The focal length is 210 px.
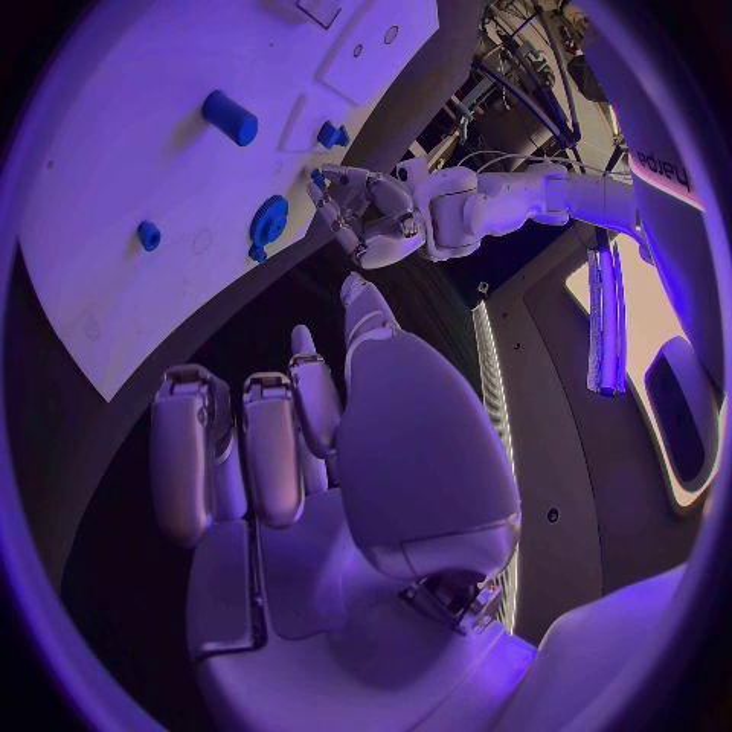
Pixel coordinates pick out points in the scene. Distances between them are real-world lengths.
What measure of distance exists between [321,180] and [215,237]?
0.486 ft

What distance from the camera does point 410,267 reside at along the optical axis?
5.761 feet

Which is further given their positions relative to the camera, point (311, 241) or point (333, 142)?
point (311, 241)

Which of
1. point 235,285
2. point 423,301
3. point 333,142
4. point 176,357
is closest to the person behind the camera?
point 333,142

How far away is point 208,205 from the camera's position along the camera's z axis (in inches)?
5.06

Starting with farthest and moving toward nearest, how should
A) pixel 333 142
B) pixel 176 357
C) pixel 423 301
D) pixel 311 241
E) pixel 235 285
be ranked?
pixel 423 301 > pixel 311 241 > pixel 235 285 > pixel 176 357 > pixel 333 142

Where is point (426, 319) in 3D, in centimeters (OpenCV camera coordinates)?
(54.8, -30.5, 165.1)

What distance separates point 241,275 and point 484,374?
2641 millimetres

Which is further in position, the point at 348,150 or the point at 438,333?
the point at 438,333

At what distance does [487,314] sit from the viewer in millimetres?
2723

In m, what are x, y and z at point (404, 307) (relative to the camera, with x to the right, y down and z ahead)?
(0.326, -0.341, 1.472)

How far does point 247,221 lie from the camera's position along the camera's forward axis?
0.199 meters

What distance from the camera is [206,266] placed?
180 millimetres

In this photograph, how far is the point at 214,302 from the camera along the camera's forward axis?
0.807 ft

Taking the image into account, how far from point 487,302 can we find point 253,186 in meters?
3.459

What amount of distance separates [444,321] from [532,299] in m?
1.476

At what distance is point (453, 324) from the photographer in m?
2.124

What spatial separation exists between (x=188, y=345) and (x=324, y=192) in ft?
0.855

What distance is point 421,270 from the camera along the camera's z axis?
1.909 meters

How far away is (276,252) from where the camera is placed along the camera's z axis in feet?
1.099

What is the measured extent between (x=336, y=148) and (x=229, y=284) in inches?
8.88

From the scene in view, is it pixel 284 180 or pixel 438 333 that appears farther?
pixel 438 333

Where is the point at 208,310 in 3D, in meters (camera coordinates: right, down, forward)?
(-0.219, -0.063, 0.243)
